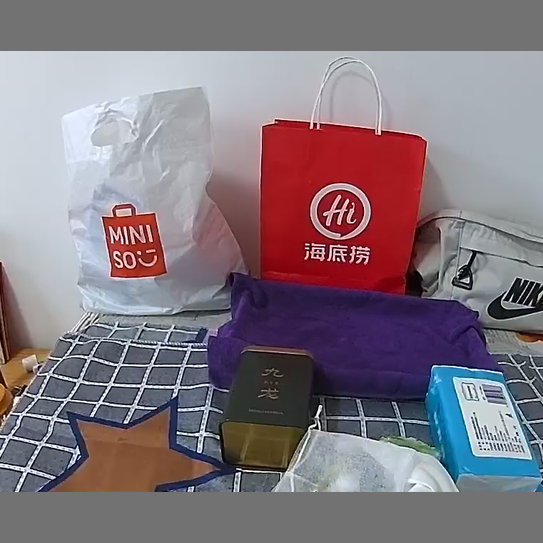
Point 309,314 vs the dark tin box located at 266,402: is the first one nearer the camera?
No.
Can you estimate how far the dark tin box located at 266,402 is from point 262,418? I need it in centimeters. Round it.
2
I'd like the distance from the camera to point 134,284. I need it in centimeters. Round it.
60
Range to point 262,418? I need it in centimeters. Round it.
37
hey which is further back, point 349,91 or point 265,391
point 349,91
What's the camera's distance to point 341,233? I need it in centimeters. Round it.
64
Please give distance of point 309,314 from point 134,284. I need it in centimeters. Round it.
26
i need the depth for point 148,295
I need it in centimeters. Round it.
61
